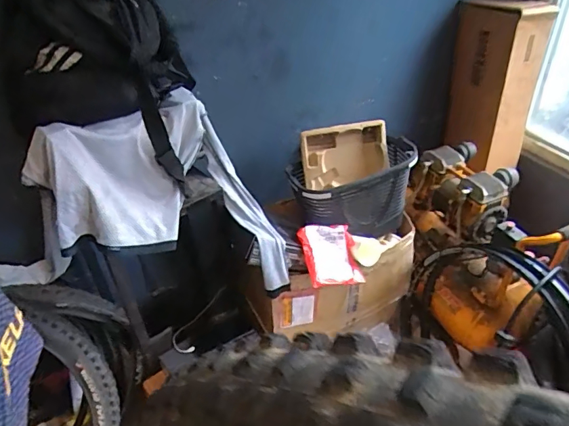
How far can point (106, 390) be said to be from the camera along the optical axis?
1.096 metres

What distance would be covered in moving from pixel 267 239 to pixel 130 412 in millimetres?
600

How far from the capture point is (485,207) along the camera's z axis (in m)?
1.255

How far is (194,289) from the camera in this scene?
1461 millimetres

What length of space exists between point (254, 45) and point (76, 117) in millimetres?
515

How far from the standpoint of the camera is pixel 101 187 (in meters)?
0.908

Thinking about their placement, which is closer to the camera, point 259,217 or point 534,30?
point 259,217

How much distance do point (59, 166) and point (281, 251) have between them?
0.492 metres

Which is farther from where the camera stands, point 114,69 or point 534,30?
point 534,30

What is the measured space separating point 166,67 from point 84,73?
0.161m

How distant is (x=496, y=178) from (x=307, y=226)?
0.567 meters

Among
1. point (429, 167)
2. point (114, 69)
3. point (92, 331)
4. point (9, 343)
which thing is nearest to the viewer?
point (9, 343)

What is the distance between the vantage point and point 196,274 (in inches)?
56.75

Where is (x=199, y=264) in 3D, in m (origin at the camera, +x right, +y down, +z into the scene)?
(-0.265, 0.159, 1.423)

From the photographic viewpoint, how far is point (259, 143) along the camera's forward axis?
138.6 centimetres

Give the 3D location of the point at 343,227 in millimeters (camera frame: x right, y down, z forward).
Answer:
(150, 37, 1148)

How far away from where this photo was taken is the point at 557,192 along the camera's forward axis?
4.733ft

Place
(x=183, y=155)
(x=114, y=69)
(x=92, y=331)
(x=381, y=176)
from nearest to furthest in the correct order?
(x=114, y=69) < (x=183, y=155) < (x=381, y=176) < (x=92, y=331)

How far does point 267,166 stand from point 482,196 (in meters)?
0.629

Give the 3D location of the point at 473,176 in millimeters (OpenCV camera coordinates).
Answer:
(539, -105, 1288)

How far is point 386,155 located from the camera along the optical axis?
124.9cm

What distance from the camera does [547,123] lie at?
6.133ft

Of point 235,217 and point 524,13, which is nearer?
point 235,217
